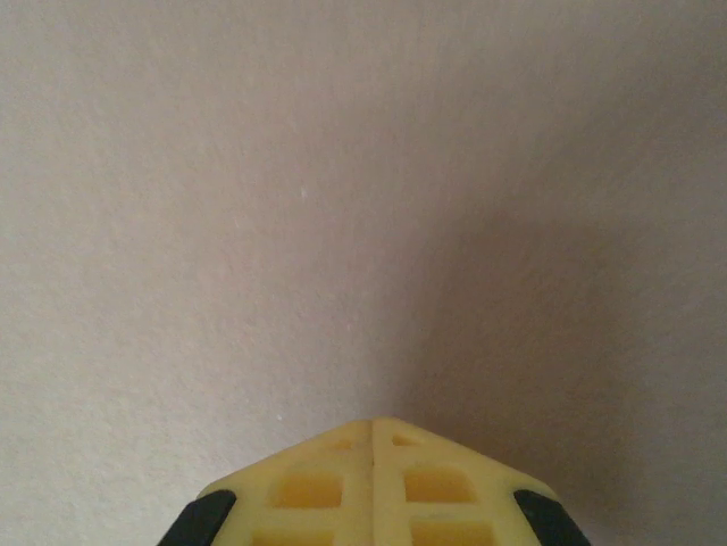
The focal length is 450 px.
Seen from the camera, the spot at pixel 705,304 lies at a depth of three inches.
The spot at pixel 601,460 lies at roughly three inches from the camera.
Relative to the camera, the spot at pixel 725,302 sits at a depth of three inches.
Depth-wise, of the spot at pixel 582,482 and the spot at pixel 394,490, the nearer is the spot at pixel 394,490.
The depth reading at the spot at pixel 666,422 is three inches.
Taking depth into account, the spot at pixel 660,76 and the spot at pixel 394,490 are three inches apart.
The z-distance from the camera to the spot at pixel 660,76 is three inches.
